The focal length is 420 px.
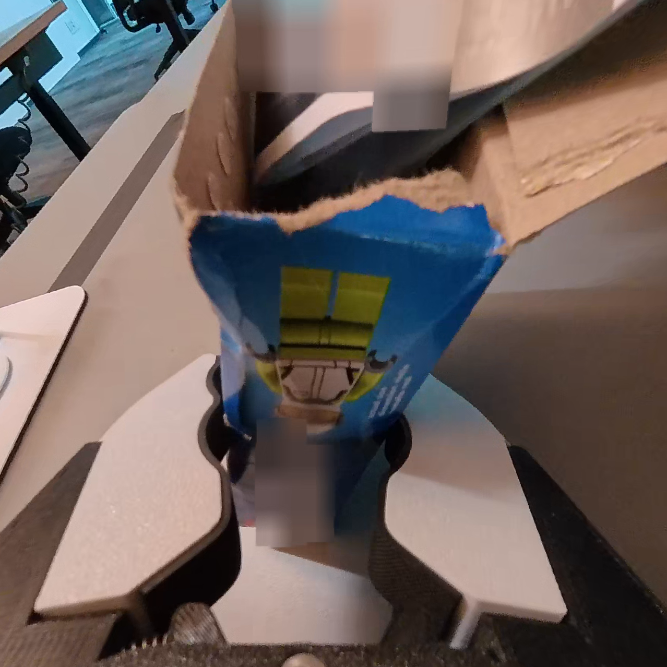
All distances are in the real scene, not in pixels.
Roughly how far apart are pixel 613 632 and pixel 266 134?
97mm

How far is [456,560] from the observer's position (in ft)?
0.21

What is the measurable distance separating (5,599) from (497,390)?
0.622 ft

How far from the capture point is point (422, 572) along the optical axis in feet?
0.20

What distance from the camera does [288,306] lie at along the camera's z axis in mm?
67

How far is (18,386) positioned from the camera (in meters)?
0.32

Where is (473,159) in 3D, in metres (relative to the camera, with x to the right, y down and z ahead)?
(0.019, -0.024, 0.065)

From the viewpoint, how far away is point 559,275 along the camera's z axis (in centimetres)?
23.0

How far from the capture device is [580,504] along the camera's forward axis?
0.16m

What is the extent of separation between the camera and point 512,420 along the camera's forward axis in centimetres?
18.5

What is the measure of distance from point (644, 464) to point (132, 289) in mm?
364

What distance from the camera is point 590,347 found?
198 millimetres

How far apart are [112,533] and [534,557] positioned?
0.07 m

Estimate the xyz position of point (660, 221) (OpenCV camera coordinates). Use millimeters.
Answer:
(164, -53, 233)

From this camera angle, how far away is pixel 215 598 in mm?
68

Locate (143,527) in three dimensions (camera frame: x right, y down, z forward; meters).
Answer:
(-0.032, 0.033, 0.066)
